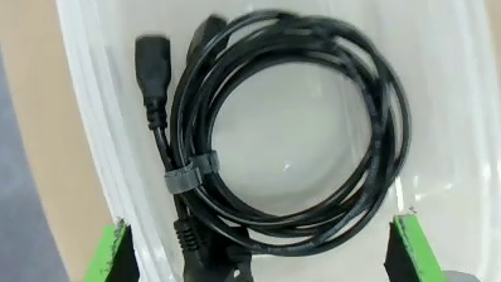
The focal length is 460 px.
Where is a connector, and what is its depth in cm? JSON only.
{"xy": [154, 58], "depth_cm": 26.9}
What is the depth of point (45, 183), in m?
0.30
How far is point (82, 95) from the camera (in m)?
0.19
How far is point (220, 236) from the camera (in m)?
0.27
